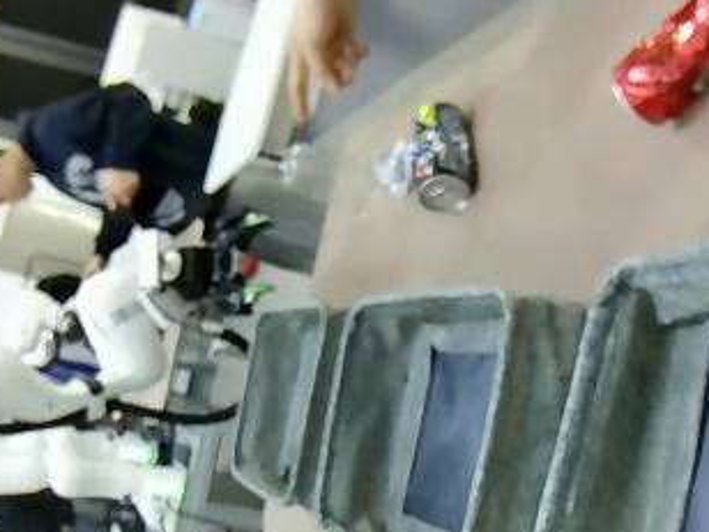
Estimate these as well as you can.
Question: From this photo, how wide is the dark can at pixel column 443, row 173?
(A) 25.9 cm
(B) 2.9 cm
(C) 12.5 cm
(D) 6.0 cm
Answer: (D)

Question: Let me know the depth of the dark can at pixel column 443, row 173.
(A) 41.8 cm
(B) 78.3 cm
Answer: (B)

